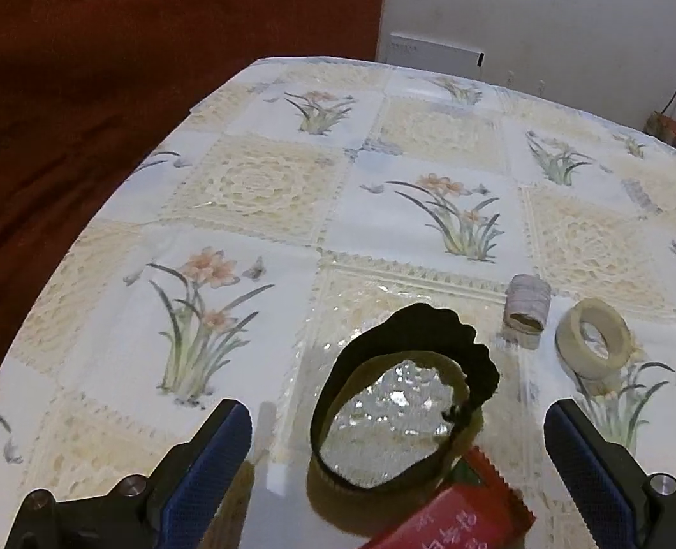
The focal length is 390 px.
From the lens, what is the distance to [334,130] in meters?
0.274

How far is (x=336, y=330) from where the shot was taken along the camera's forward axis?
16.5 cm

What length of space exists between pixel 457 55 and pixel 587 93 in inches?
22.72

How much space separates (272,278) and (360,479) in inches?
3.87

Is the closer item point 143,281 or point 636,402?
point 636,402

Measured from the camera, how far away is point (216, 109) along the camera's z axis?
0.990ft

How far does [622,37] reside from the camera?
1.052m

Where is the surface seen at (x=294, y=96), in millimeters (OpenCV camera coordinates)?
(-41, -153, 316)

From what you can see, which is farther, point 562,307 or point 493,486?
point 562,307

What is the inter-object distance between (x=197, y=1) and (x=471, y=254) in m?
0.571

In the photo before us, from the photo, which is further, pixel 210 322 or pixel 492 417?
pixel 210 322

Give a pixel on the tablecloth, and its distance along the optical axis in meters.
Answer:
(245,189), 0.227 meters

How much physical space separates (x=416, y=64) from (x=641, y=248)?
1586 mm

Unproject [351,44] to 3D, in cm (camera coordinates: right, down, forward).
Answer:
(1.9, -78.3, 118.3)

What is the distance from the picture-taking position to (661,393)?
0.139 m

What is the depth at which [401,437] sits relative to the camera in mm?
135

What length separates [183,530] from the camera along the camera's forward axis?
2.68 inches

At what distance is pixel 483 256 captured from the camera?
7.70 inches

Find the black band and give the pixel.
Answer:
(404, 406)
